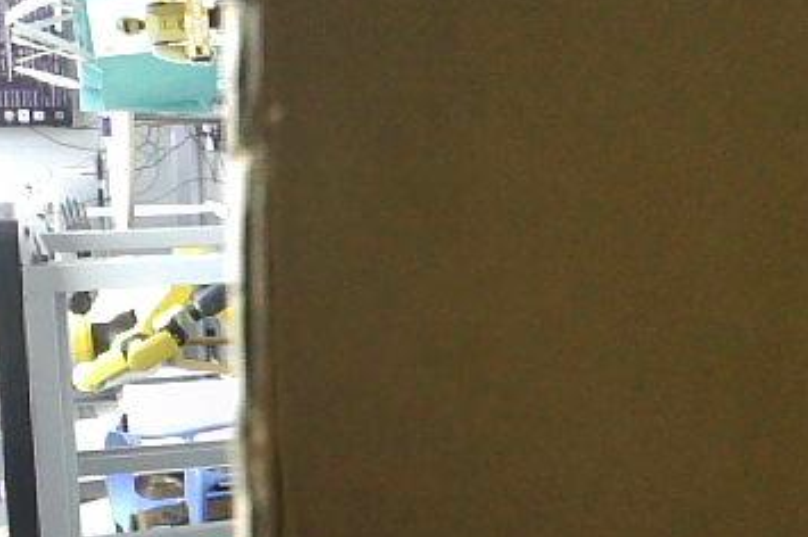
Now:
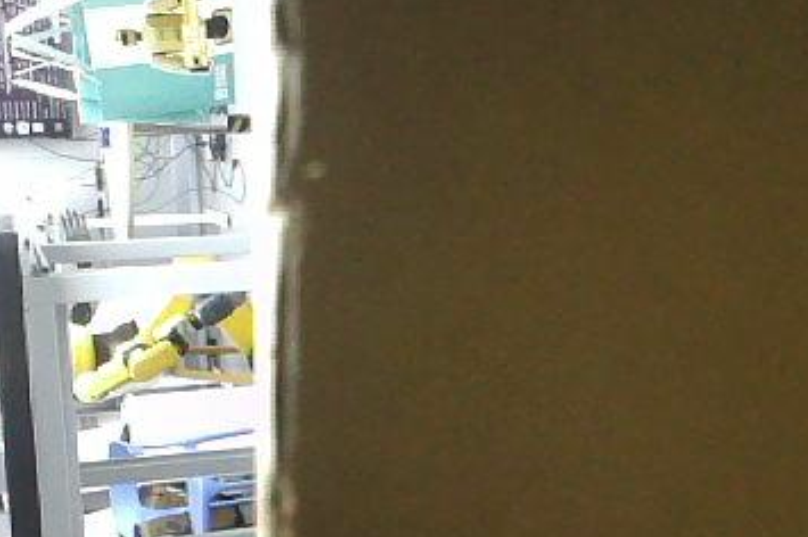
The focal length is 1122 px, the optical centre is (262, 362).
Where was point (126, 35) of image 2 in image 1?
[128, 23]
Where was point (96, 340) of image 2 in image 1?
[95, 329]
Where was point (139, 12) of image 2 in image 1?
[142, 1]
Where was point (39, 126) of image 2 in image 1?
[40, 114]
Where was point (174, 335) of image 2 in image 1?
[172, 325]
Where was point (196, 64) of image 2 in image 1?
[199, 54]
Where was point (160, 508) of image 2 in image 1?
[156, 498]
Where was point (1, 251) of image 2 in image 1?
[0, 239]
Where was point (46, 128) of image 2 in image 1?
[47, 116]
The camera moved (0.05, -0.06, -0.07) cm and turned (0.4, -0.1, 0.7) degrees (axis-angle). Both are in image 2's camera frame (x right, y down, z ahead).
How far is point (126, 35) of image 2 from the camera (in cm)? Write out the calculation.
Match in image 1: (128, 23)
Lens distortion: small
Corrected for the turn = (128, 23) rotated by (-0.4, 0.1, -0.7) degrees = (126, 33)
Shift in y = 33 - 35 = -2 px, too small to triangulate
Depth by eye ≈ 269.0 cm
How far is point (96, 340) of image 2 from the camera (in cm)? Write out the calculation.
Match in image 1: (95, 329)
Lens distortion: small
Corrected for the turn = (95, 329) rotated by (-0.4, 0.1, -0.7) degrees = (97, 339)
Shift in x = 97 - 96 = 1 px, too small to triangulate
Depth by eye ≈ 354.6 cm
